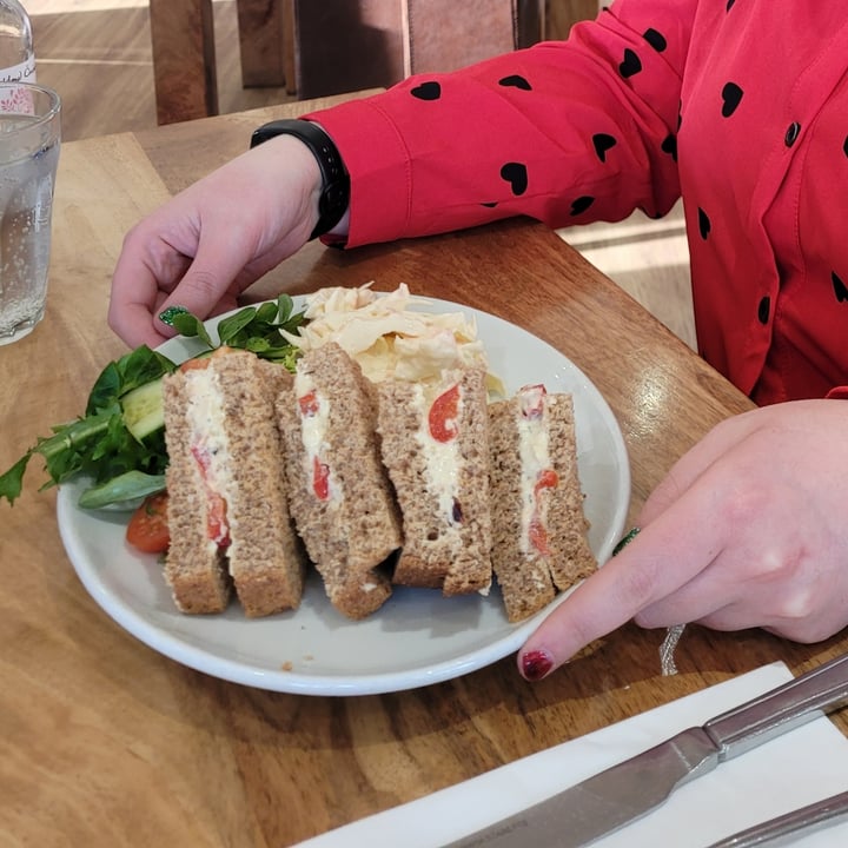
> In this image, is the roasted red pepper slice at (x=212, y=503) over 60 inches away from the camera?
No
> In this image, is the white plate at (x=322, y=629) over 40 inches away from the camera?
No
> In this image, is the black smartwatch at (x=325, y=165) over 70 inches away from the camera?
No
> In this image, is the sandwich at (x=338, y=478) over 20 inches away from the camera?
Yes
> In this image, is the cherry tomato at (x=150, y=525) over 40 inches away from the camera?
No
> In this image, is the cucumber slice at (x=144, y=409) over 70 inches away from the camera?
No
